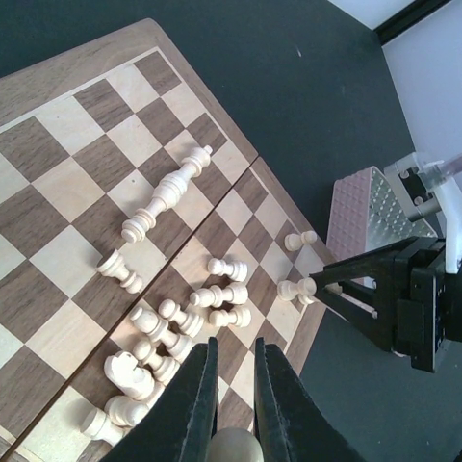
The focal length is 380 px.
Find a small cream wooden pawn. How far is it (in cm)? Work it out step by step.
Pixel: (113, 267)
Edges: (106, 259), (135, 293)
Size in the image = √((135 − 106)² + (293 − 259)²) = 45 px
Real size ≈ 2.7 cm
Depth = focal length × real size / size in the image = 380 × 2.7 / 45 = 22.8 cm
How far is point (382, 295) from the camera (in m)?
0.246
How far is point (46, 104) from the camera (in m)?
0.224
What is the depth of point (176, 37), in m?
0.349
